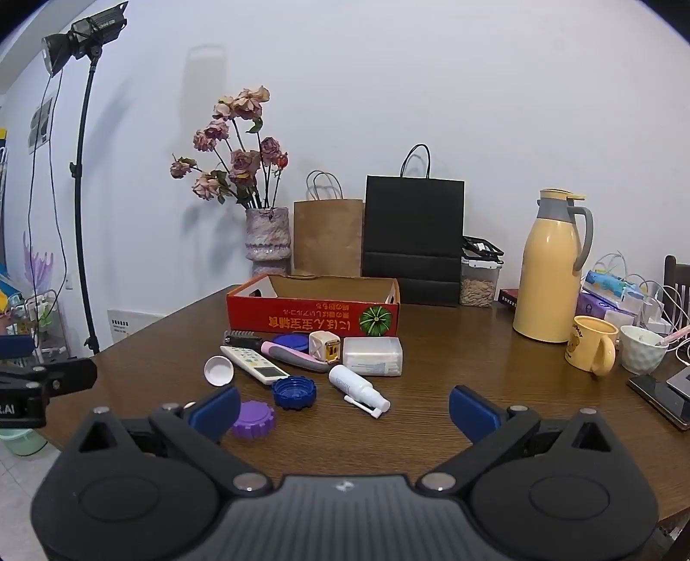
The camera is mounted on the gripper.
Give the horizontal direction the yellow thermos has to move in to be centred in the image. left
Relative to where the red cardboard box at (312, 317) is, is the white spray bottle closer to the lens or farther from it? closer
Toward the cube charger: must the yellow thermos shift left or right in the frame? left
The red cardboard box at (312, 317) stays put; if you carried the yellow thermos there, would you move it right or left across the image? left
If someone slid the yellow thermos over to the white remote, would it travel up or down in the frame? down
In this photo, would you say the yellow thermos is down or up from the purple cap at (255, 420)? up
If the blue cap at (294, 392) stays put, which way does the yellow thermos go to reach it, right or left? left
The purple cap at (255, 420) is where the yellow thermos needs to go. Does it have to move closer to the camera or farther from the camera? closer
